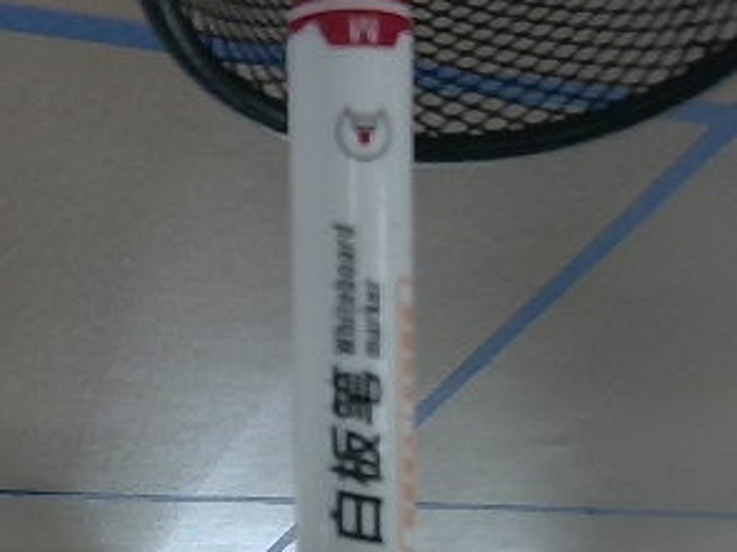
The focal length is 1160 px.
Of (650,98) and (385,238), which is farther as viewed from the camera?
(650,98)

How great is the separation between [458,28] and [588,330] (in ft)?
1.06

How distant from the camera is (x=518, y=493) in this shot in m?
0.72

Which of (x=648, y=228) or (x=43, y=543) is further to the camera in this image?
(x=43, y=543)

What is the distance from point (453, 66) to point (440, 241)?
0.758 feet

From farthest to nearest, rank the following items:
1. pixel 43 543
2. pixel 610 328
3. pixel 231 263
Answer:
1. pixel 43 543
2. pixel 610 328
3. pixel 231 263

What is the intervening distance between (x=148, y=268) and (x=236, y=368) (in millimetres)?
101

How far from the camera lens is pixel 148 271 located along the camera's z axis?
0.43 metres

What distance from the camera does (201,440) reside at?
59.3 centimetres

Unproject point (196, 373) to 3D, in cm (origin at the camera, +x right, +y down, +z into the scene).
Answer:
(-7.8, 4.4, 51.6)

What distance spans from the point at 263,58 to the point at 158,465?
0.48 m

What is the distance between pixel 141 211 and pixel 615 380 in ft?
0.87

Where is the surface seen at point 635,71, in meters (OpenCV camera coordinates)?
(0.041, -0.031, 0.187)

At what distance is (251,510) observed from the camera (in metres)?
0.71

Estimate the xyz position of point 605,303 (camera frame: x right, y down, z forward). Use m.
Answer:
(0.096, 0.012, 0.482)

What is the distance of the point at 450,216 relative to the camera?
0.41m

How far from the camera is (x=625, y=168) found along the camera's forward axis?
15.44 inches

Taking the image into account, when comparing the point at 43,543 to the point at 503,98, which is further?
the point at 43,543

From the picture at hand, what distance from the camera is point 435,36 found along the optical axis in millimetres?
198

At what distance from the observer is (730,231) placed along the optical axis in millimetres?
436

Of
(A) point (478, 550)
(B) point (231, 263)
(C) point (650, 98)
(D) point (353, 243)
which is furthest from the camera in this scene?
(A) point (478, 550)

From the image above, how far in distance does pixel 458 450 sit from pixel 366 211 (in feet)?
1.72

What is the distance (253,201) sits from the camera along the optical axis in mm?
390
